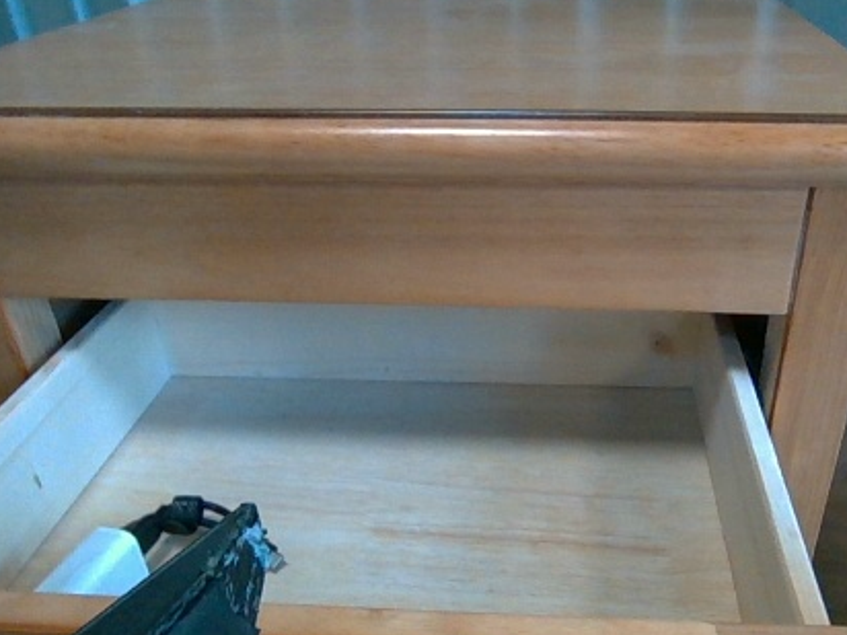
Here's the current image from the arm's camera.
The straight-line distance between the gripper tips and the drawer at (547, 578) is 287 millimetres.
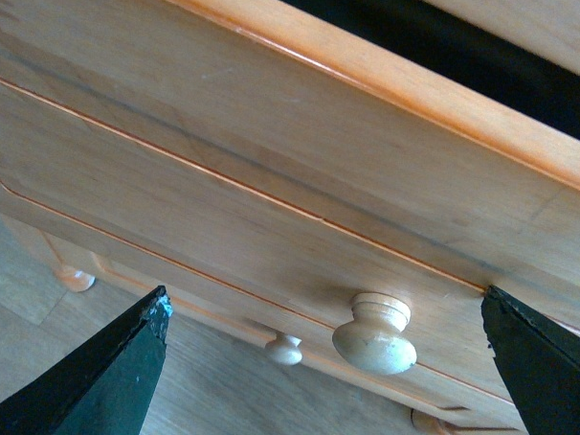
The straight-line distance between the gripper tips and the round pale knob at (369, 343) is 20 millimetres.
